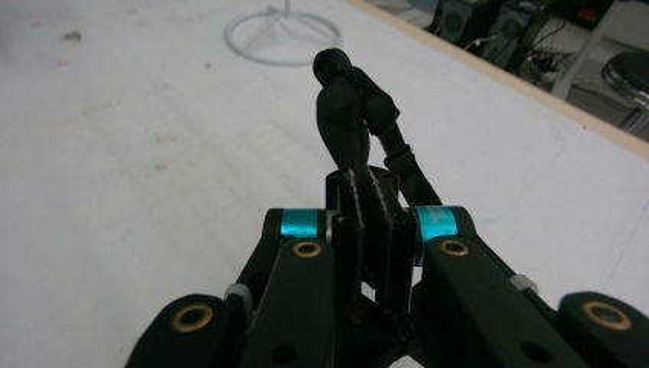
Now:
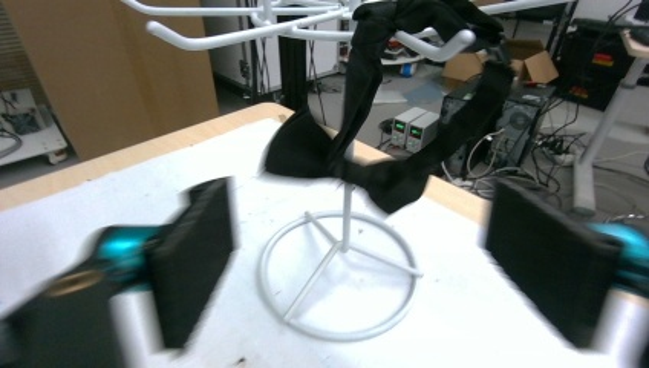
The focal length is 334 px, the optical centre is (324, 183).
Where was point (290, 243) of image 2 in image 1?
[252, 20]
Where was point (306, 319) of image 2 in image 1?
[254, 51]
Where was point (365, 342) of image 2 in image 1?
[291, 64]
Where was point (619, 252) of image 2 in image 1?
on the gripper
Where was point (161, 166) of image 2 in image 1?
out of view
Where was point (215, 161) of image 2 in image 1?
out of view
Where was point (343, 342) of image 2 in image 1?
[276, 63]
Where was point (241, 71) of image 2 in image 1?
out of view
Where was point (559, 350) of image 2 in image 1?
[418, 81]
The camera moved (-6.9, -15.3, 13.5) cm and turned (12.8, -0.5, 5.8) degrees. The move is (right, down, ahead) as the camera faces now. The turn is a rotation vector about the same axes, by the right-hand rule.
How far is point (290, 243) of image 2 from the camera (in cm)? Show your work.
Match in image 1: (252, 20)
Lens distortion: small
With the camera's turn undone = (252, 20) rotated by (-12.8, 0.5, -5.8) degrees = (249, 112)
Disparity in y = 112 − 243 = -131 px
Pixels from centre = 112 − 183 = -71 px
Depth = (focal length × move down − pixels from centre × move ahead) / disparity = (334 × (-15.3) − (-71) × 13.5) / (-131) = (-5110.2 − (-958.5)) / (-131) = -4151.7 / (-131) = 31.7 cm
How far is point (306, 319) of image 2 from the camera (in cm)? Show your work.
Match in image 1: (254, 51)
Lens distortion: small
With the camera's turn undone = (254, 51) rotated by (-12.8, 0.5, -5.8) degrees = (252, 139)
Disparity in y = 139 − 319 = -180 px
Pixels from centre = 139 − 183 = -44 px
Depth = (focal length × move down − pixels from centre × move ahead) / disparity = (334 × (-15.3) − (-44) × 13.5) / (-180) = (-5110.2 − (-594)) / (-180) = -4516.2 / (-180) = 25.1 cm
